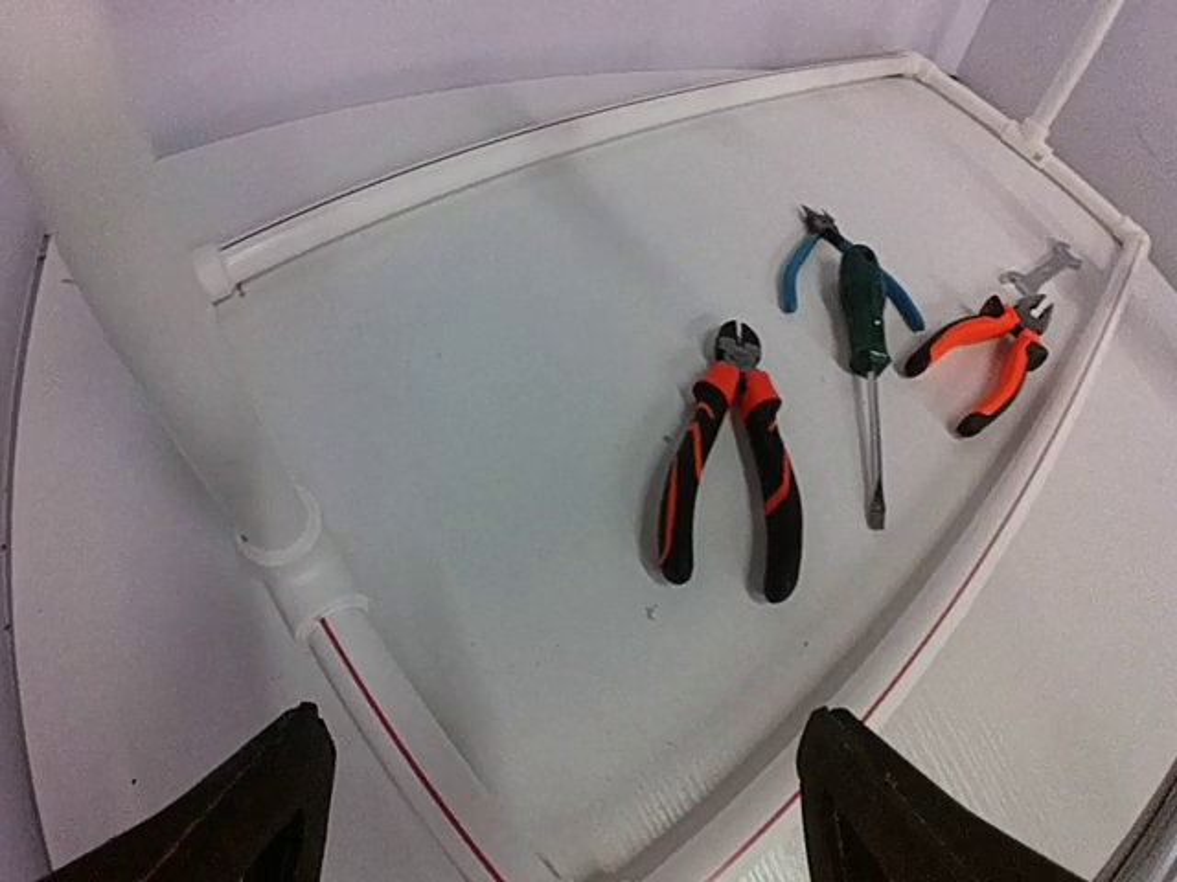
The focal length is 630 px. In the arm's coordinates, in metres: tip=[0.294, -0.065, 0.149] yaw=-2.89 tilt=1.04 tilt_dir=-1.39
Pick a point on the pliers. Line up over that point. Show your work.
Pliers: pixel (732, 377)
Where the gripper would land: (522, 786)
Error right in the picture ~ 0.099 m
Error up in the picture ~ 0.191 m
Picture right, in the arm's axes = (cos(yaw), sin(yaw)) = (cos(-2.89), sin(-2.89)) = (-0.969, -0.249)
Picture up, in the arm's axes = (-sin(yaw), cos(yaw)) = (0.249, -0.969)
Move = error right * picture right + error up * picture up = 0.099 * (-0.969, -0.249) + 0.191 * (0.249, -0.969) = (-0.048, -0.210) m
New position = tip + move = (0.294, -0.065) + (-0.048, -0.210) = (0.246, -0.275) m
Distance to move = sqrt((-0.048)**2 + (-0.210)**2) = 0.215 m
Already lined up (within 0.02 m)? 0.215 >= 0.02, so no
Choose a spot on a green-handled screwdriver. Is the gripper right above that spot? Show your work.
Green-handled screwdriver: pixel (859, 276)
Where the gripper would land: (522, 786)
Error right in the picture ~ 0.200 m
Error up in the picture ~ 0.279 m
Picture right, in the arm's axes = (cos(yaw), sin(yaw)) = (cos(-2.89), sin(-2.89)) = (-0.969, -0.249)
Picture up, in the arm's axes = (-sin(yaw), cos(yaw)) = (0.249, -0.969)
Move = error right * picture right + error up * picture up = 0.200 * (-0.969, -0.249) + 0.279 * (0.249, -0.969) = (-0.124, -0.320) m
New position = tip + move = (0.294, -0.065) + (-0.124, -0.320) = (0.170, -0.385) m
Distance to move = sqrt((-0.124)**2 + (-0.320)**2) = 0.343 m
Lined up (within 0.02 m)? 0.343 >= 0.02, so no
